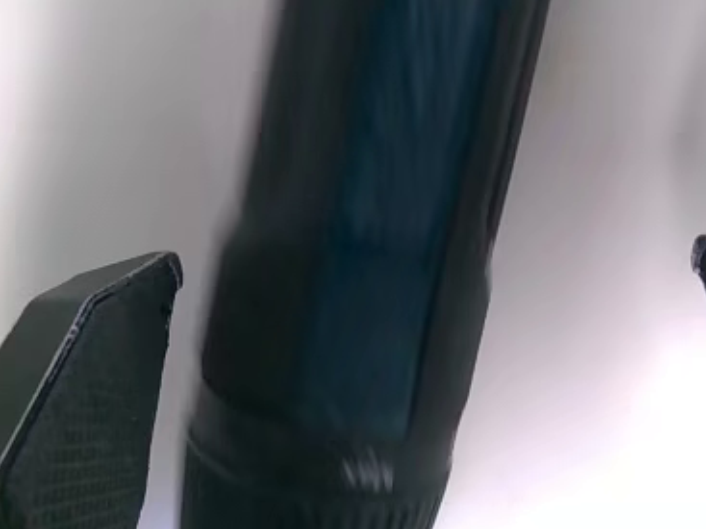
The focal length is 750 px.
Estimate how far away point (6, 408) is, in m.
0.063
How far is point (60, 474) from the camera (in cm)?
6.7
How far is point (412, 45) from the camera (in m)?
0.089
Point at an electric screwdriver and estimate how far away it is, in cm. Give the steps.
Location: (349, 302)
Endpoints: (246, 184), (494, 240)
Apparent span = sqrt((494 - 246)^2 + (240 - 184)^2) = 254 px
Physical span ≈ 3.2 cm
Distance = focal length * physical span / apparent span = 750 * 3.2 / 254 = 9.4 cm
